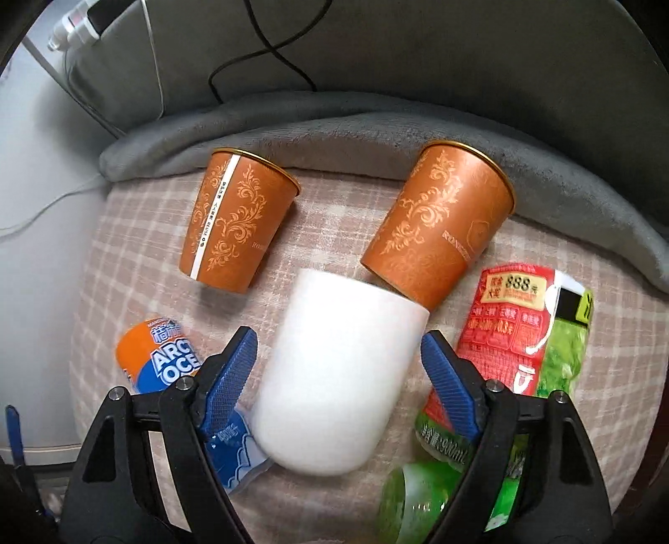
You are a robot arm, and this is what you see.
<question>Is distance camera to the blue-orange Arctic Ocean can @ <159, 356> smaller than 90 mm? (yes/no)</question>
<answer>No</answer>
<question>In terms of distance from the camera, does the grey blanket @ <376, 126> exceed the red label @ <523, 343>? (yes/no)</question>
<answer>Yes</answer>
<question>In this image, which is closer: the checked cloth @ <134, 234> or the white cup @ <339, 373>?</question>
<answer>the white cup</answer>
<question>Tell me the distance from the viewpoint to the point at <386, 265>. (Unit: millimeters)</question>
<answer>Somewhere near 113 mm.</answer>
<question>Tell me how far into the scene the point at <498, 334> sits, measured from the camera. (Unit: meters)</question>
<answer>The depth is 0.088 m.</answer>
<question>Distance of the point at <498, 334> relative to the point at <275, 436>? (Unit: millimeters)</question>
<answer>Around 99 mm.</answer>
